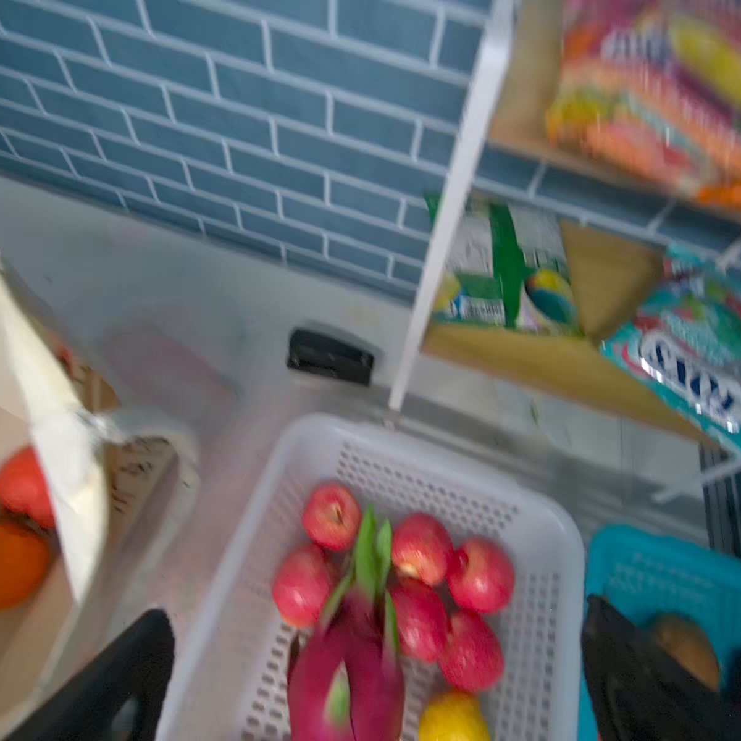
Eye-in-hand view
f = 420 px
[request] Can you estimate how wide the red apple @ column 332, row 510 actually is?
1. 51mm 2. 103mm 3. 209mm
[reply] 1
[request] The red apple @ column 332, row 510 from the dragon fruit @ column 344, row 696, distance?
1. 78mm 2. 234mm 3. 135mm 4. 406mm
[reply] 3
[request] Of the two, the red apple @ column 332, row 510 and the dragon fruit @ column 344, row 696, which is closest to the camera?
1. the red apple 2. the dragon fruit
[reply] 2
